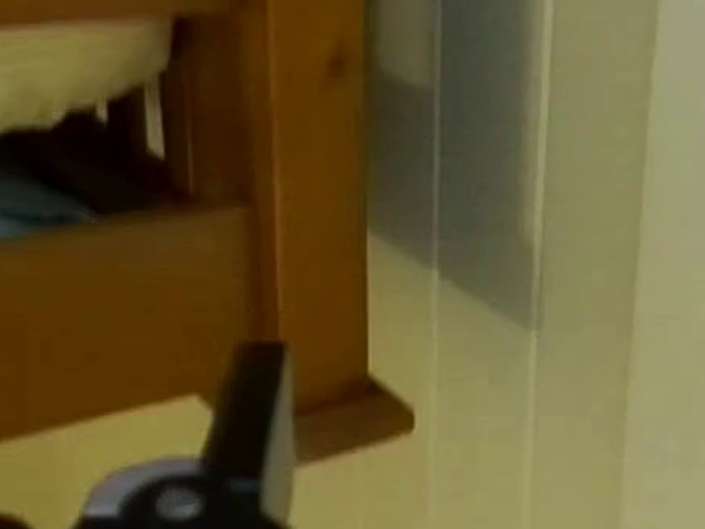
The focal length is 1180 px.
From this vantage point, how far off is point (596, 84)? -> Point (596, 84) sits about 44.2 cm away.
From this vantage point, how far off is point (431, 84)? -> Point (431, 84) sits about 55.0 cm away.
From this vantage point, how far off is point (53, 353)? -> Point (53, 353) sits about 42.3 cm away.
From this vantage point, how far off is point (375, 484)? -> Point (375, 484) sits about 68.4 cm away.
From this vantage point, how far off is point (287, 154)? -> Point (287, 154) sits about 42.9 cm away.
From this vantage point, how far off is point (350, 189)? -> Point (350, 189) sits about 44.6 cm away.
